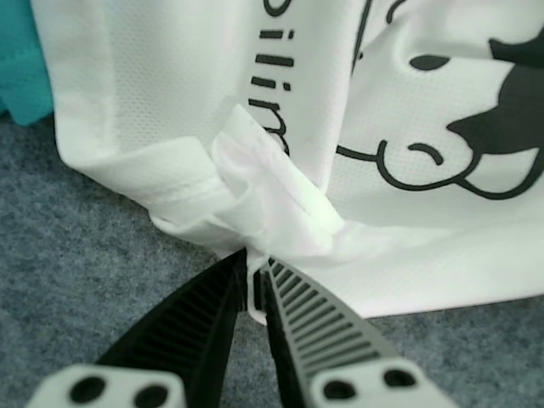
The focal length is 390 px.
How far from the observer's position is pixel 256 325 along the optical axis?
0.160m

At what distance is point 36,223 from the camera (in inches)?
5.98

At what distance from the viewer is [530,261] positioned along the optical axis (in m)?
0.159

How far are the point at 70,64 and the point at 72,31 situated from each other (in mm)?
12

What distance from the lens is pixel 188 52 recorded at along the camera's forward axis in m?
0.147

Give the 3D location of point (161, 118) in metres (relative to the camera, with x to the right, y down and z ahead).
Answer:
(-0.042, -0.033, 0.157)

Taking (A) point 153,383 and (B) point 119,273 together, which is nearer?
(A) point 153,383

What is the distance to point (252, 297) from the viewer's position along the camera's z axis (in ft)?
0.481

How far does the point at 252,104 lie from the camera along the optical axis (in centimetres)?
15.1

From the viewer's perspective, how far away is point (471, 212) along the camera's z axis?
0.559 ft

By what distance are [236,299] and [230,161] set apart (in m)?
0.056

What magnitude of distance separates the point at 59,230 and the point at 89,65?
65 mm

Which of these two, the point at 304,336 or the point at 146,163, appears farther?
the point at 146,163

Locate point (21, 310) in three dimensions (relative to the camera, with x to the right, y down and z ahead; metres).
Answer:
(-0.101, 0.046, 0.161)

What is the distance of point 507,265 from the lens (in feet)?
0.531

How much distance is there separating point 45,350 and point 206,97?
0.128 m

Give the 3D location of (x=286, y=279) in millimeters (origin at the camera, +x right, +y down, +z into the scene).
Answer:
(7, 26, 126)

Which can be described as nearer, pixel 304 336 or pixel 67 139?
pixel 304 336

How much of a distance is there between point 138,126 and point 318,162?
0.243ft

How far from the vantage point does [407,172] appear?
0.166 meters

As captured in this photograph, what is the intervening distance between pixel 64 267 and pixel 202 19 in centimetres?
11.1
